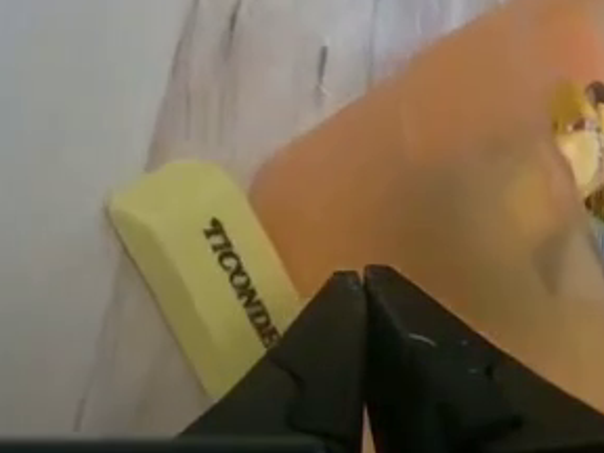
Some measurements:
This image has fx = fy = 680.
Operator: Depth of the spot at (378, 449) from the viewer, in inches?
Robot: 3.7in
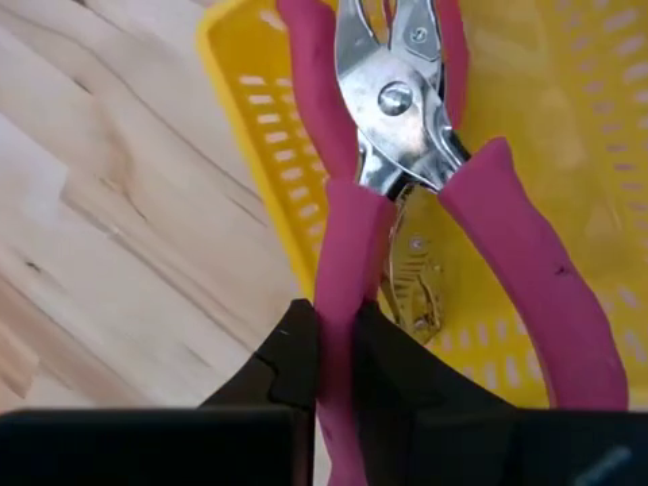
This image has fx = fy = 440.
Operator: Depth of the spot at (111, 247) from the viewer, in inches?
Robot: 9.2in
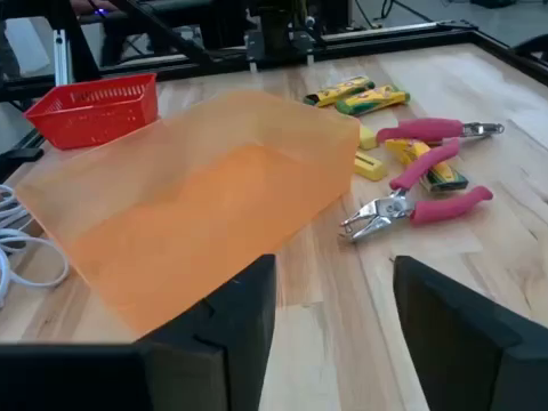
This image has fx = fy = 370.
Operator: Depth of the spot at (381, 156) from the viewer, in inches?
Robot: 15.8in
